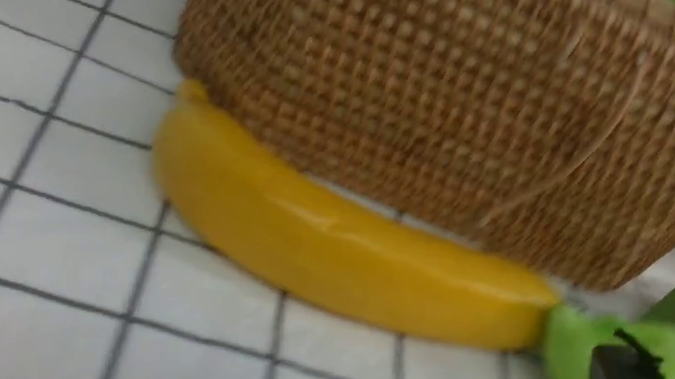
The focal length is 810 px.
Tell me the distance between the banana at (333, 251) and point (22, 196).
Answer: around 0.103 metres
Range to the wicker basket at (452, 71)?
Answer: around 0.297 metres
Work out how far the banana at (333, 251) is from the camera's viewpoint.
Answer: around 0.273 metres
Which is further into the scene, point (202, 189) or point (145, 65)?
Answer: point (145, 65)
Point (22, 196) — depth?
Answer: around 0.275 metres
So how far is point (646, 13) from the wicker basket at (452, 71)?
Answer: around 0.072 metres
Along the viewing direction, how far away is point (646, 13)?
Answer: around 0.282 metres
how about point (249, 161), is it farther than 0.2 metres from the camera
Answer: yes
